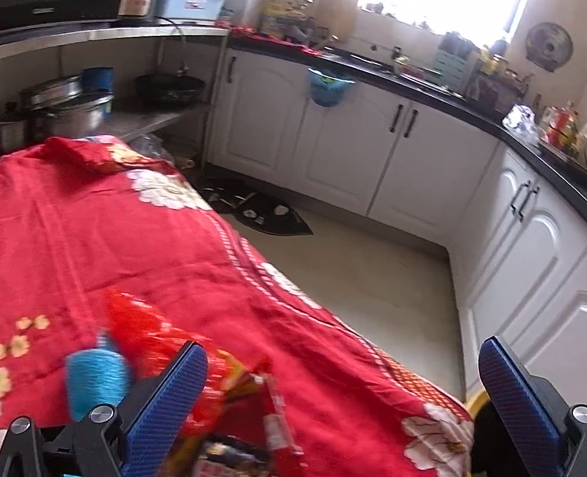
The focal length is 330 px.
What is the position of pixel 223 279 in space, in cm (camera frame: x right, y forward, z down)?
(-7.5, 34.9, 4.2)

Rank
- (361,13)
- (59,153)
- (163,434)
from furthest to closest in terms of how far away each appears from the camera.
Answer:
(361,13) > (59,153) > (163,434)

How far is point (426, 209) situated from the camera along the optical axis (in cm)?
143.2

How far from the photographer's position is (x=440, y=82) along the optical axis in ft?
4.919

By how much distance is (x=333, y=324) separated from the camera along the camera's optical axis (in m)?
0.344

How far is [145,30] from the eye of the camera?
2.624 feet

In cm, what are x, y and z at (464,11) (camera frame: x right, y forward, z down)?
(90.0, 138.4, -130.9)

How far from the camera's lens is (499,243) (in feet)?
3.159

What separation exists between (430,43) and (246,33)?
992 mm

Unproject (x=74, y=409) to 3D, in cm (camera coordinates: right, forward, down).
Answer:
(-16.1, 17.6, 11.5)

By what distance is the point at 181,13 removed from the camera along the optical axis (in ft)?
3.267

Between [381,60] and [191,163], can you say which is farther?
[381,60]

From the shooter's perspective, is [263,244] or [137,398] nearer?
[137,398]

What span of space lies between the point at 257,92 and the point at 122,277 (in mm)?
1275

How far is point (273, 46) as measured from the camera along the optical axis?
1253 mm

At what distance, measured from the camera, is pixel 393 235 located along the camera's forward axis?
1553 millimetres

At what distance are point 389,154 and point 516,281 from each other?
0.780 m

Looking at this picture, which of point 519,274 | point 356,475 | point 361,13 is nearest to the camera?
point 356,475

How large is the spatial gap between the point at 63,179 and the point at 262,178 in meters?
1.221

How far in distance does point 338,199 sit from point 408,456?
4.509 feet

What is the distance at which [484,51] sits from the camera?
4.568 ft

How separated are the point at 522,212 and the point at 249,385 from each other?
3.268ft
